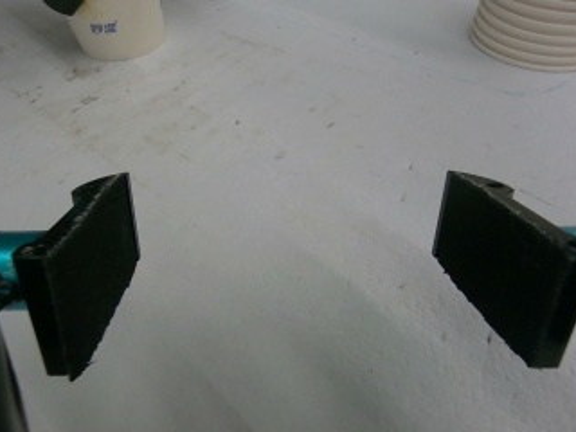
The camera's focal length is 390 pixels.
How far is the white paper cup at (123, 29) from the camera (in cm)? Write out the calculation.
Physical size ≈ 5.1 cm
Edges: (72, 29), (162, 29)
Size in pixels = 162 − 72 = 90 px
Depth = focal length × physical size ÷ size in pixels = 390 × 5.1 ÷ 90 = 22.1 cm
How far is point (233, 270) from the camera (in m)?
0.135
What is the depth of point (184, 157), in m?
0.175
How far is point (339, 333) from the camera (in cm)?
11.9
